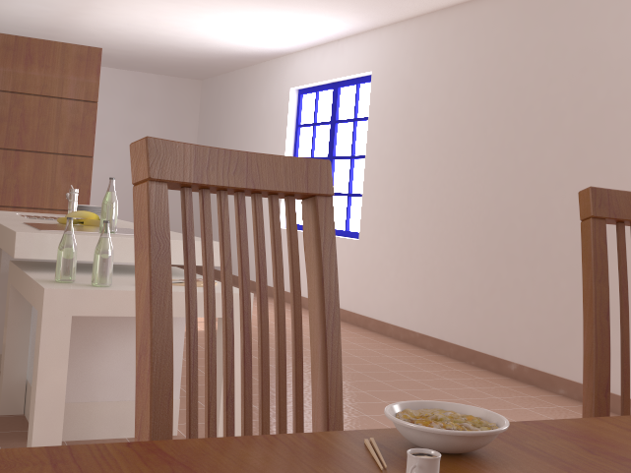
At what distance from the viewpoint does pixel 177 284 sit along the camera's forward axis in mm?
3291

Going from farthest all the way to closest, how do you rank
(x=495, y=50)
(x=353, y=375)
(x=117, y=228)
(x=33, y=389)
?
(x=495, y=50) > (x=353, y=375) > (x=117, y=228) > (x=33, y=389)

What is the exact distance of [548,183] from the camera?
5234 millimetres

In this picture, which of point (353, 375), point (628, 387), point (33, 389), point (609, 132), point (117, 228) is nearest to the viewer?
point (628, 387)

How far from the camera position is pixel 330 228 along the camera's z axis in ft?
4.26

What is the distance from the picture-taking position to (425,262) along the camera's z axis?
6.42 metres

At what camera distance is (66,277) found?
3091mm

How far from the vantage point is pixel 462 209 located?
6033 millimetres

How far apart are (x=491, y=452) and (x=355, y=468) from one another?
178 mm

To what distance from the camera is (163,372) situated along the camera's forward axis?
1.07 metres

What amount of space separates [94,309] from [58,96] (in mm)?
3664

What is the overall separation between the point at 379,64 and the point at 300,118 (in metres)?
1.82

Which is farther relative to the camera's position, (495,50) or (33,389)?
(495,50)

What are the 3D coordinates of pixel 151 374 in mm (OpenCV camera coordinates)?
(-196, 164, 1056)

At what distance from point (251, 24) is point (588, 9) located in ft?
11.0

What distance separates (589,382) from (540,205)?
3938 mm

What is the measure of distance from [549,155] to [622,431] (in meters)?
4.32

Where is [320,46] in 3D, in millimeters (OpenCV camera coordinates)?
(47, -1814, 8264)

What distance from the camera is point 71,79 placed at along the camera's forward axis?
247 inches

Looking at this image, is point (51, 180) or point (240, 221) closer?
point (240, 221)

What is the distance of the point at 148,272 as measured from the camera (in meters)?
1.07

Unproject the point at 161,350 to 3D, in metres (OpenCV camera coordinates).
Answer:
(-0.19, 0.14, 1.07)

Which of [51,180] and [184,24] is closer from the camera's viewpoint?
[51,180]
